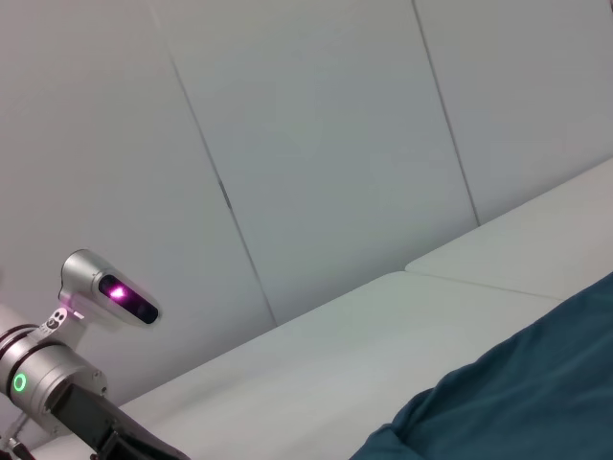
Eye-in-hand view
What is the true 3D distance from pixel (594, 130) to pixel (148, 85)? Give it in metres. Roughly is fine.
~0.78 m
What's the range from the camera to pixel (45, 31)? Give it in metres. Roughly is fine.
~0.77 m
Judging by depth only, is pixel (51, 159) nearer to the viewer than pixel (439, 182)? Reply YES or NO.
YES
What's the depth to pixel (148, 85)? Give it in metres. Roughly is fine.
~0.82 m
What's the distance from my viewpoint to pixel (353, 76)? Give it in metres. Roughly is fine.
~0.91 m
